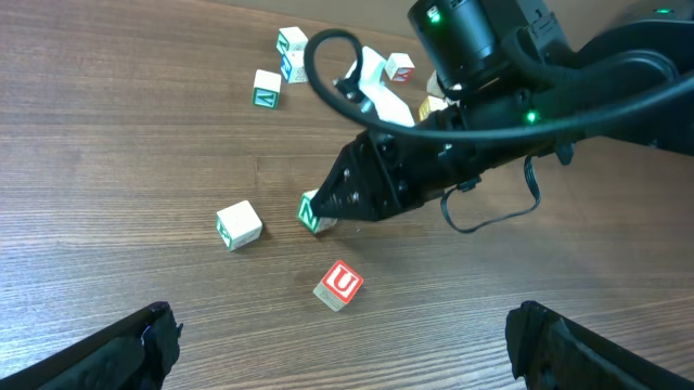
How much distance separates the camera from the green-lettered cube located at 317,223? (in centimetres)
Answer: 34.6
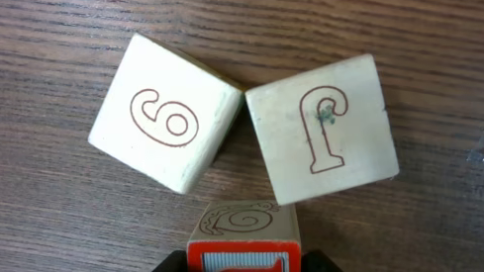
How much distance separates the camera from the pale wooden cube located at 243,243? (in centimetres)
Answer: 7.9
